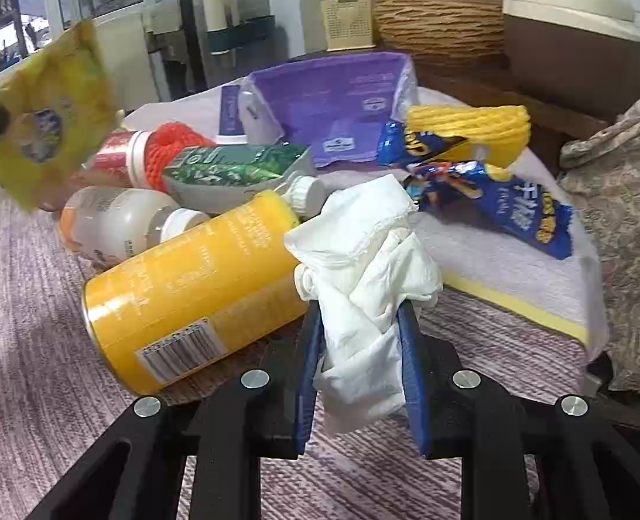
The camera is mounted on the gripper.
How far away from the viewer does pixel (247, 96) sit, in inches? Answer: ~11 inches
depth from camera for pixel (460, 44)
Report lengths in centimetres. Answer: ~53 centimetres
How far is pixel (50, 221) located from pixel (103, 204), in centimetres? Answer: ~22 centimetres
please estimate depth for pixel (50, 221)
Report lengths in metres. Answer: ~0.35 metres
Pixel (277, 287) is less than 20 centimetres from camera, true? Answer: Yes
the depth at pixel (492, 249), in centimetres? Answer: ~21 centimetres
